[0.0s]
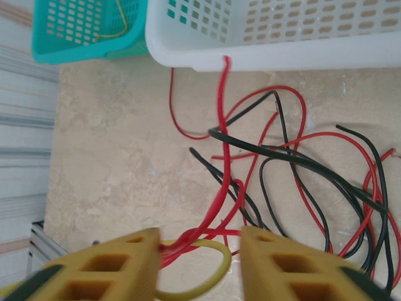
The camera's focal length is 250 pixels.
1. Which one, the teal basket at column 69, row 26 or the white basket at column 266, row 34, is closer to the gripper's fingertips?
The white basket.
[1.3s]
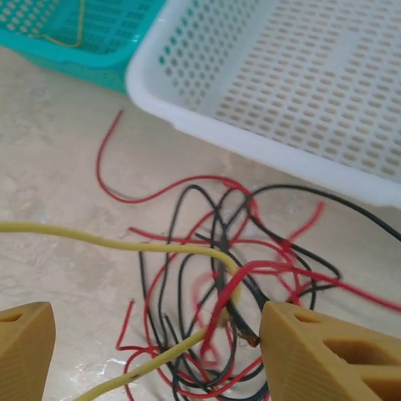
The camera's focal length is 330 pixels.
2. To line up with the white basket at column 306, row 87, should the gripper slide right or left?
Right.
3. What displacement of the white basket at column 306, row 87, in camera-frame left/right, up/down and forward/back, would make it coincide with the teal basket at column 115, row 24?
20 centimeters left, 12 centimeters up, 11 centimeters forward.
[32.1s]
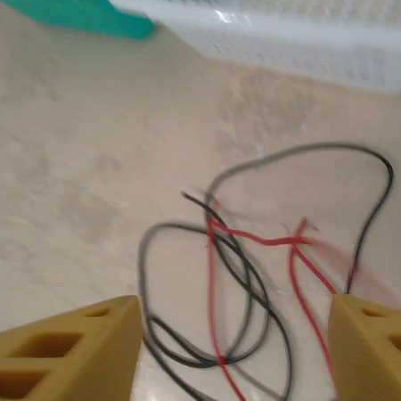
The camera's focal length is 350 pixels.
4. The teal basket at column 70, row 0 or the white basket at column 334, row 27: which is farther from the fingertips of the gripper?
The teal basket.
